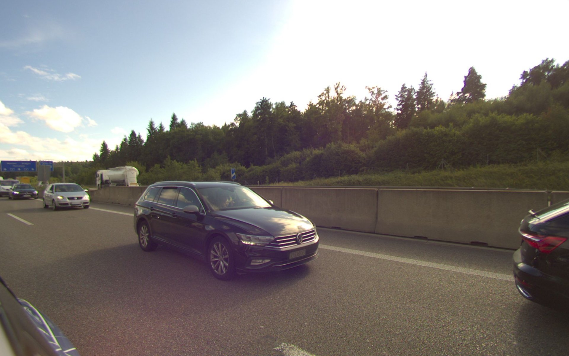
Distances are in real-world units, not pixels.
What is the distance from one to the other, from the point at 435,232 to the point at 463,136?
32.5 metres

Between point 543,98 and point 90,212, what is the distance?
59.1 metres

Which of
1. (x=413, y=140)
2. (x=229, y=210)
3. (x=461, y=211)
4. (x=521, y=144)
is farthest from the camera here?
(x=413, y=140)

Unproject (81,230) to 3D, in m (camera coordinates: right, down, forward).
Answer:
(-6.28, 1.64, 9.37)

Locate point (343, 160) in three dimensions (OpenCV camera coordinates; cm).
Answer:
(859, -212, 3989)

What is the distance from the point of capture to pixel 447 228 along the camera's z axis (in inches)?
269

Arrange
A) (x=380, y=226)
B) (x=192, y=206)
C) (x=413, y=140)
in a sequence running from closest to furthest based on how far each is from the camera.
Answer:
(x=192, y=206) < (x=380, y=226) < (x=413, y=140)

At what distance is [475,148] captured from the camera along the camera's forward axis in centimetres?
3098

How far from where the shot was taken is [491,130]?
3114 cm

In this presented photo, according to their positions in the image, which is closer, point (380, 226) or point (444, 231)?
point (444, 231)

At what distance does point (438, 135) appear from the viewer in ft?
107

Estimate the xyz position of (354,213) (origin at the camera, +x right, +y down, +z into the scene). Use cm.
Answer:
(214, 100, 848)

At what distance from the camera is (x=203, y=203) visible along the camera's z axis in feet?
16.4

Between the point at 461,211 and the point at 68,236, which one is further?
the point at 68,236

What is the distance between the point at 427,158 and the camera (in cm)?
3411

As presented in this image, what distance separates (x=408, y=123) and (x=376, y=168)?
27.8 m

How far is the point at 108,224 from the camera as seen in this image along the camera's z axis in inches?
418

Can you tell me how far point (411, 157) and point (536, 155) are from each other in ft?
36.7

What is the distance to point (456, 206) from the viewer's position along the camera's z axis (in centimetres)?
678

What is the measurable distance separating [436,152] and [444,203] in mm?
29605

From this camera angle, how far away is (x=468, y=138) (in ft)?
107

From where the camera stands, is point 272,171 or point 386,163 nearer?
point 386,163

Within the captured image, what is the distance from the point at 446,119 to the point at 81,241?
5385 cm
